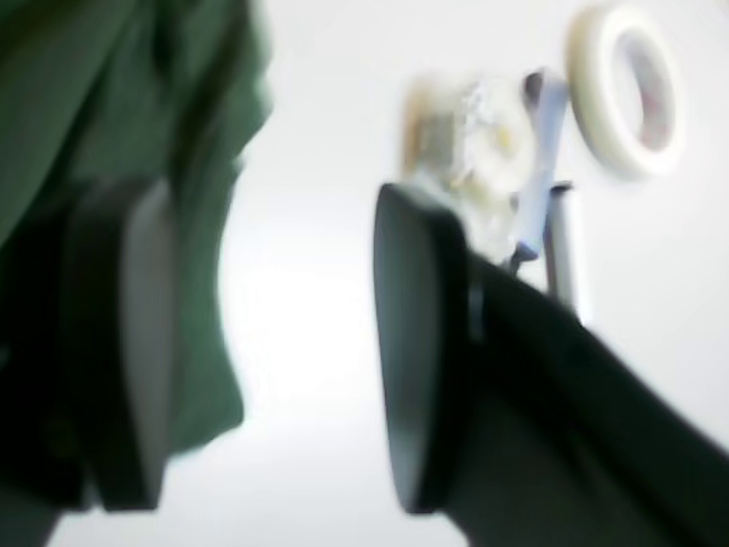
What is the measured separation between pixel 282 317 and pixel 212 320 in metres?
0.04

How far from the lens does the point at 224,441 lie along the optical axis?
29.3cm

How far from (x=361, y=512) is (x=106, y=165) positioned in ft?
0.60

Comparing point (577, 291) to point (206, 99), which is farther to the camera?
point (577, 291)

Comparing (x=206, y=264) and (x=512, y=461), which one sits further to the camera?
(x=206, y=264)

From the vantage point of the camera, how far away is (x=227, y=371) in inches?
11.45

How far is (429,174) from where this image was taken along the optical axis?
15.83 inches

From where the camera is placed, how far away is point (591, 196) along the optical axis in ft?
1.69

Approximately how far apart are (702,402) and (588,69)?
256 mm

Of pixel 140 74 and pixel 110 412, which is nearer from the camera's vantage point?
pixel 110 412

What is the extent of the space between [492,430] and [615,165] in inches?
18.84

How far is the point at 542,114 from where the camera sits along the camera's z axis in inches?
18.57

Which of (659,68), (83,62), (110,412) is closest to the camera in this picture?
(110,412)

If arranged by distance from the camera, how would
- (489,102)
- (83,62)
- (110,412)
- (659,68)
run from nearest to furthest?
(110,412) → (83,62) → (489,102) → (659,68)

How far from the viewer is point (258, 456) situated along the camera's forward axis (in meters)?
0.30

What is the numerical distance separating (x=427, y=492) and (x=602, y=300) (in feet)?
1.41

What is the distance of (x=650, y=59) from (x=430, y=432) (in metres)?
0.54

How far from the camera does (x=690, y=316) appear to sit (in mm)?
595

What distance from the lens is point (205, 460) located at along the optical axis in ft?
0.94

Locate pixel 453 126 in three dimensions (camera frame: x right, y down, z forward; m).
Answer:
(0.043, -0.074, 0.399)

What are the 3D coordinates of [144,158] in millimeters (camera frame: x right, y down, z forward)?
(-83, -43, 282)

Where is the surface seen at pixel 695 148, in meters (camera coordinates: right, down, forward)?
(0.258, -0.098, 0.648)

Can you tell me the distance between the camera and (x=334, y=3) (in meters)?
0.38
